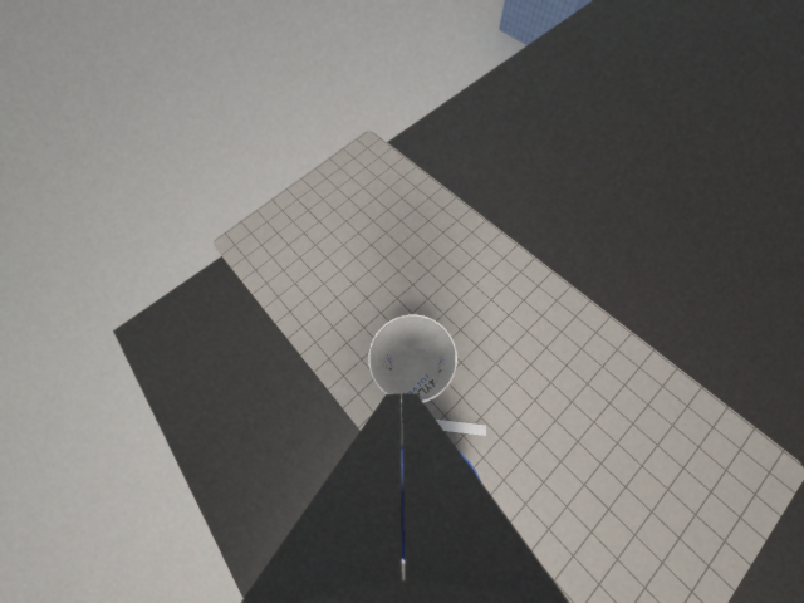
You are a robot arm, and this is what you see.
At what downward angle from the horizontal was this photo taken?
69 degrees

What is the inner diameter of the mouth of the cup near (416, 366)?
6 cm

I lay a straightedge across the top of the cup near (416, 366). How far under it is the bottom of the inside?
8 cm

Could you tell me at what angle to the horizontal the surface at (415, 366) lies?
0 degrees

